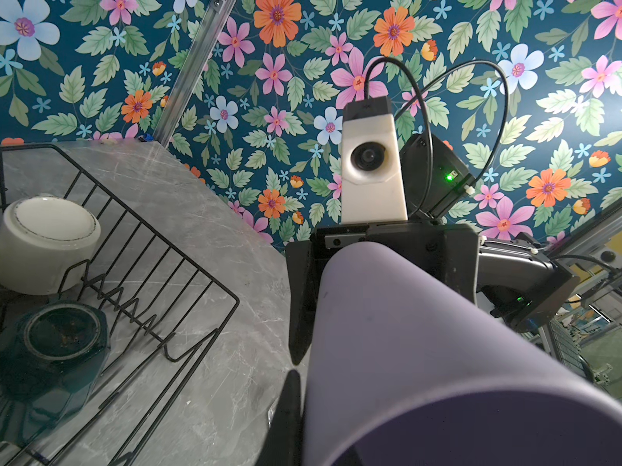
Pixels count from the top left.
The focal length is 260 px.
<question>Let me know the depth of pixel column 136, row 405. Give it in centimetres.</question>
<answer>I'd say 32.6 cm.</answer>
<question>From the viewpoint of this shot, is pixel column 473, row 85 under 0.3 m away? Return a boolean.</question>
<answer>False</answer>
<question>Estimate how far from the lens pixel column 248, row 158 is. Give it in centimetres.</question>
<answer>74.8 cm or so.</answer>
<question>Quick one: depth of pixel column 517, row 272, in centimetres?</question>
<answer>It's about 35.8 cm away.</answer>
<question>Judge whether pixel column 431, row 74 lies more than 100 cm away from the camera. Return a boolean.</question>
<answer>False</answer>
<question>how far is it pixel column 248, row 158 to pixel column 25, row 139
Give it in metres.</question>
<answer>Straight line: 0.436 m.</answer>
